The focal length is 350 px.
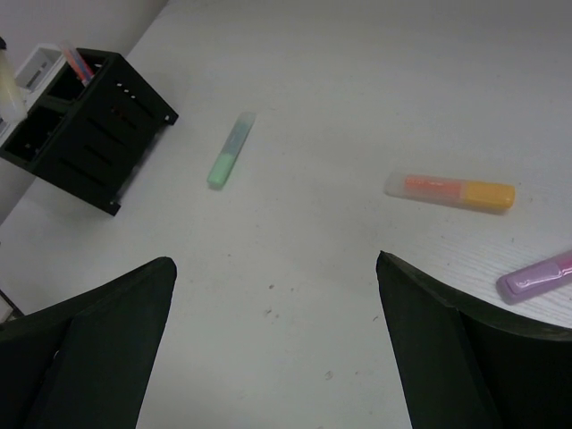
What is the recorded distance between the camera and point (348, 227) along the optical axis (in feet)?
1.259

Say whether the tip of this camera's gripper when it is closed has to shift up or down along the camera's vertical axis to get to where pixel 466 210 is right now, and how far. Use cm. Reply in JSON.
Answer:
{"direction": "up", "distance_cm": 2.6}

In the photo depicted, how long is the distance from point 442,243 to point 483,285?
0.168 ft

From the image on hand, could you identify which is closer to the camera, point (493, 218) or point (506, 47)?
point (493, 218)

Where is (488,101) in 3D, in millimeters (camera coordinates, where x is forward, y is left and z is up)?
(384, -221, 127)

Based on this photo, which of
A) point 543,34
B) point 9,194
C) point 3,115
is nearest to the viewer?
point 3,115

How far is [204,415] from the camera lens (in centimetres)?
35.8

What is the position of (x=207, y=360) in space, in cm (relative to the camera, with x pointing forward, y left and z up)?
(38.0, 8.6, -15.5)

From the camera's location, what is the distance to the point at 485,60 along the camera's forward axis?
40.6 cm

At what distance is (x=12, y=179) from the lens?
64.2 cm

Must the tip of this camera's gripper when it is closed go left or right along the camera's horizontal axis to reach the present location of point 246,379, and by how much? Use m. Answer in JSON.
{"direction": "left", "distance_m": 0.037}

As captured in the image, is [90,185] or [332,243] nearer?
[332,243]

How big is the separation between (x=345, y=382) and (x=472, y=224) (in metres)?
0.192

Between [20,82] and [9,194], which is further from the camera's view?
[9,194]

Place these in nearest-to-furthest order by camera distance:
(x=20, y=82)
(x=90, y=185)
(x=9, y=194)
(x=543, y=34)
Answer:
(x=543, y=34) < (x=90, y=185) < (x=20, y=82) < (x=9, y=194)

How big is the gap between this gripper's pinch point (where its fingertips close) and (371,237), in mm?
240

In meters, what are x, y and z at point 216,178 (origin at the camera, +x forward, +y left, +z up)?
(0.460, 0.092, 0.050)

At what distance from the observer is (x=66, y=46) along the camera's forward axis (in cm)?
48.0

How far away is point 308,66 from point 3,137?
1.417ft

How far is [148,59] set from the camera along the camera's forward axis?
0.663 m

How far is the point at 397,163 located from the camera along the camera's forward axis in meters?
0.394

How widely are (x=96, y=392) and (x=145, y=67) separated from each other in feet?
2.262

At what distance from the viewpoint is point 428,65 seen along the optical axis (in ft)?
1.417

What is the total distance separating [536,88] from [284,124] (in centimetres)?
28.9

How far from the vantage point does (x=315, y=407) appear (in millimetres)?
324

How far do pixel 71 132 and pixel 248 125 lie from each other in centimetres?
22.3

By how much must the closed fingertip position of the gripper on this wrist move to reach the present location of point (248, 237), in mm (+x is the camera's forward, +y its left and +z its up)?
(275, 41, -5)
